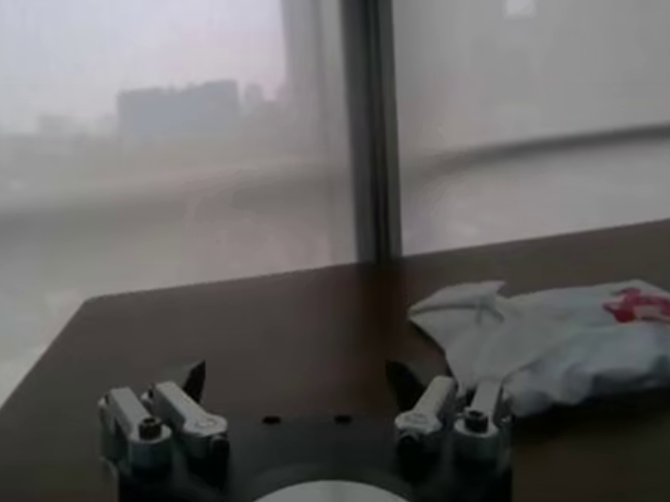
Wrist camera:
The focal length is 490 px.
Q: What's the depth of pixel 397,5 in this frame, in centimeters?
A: 78.6
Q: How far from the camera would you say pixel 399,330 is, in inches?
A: 22.4
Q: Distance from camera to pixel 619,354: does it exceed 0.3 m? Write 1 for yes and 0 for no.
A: 1
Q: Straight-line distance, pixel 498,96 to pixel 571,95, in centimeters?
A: 13.1
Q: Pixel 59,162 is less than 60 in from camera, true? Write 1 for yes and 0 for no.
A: 1
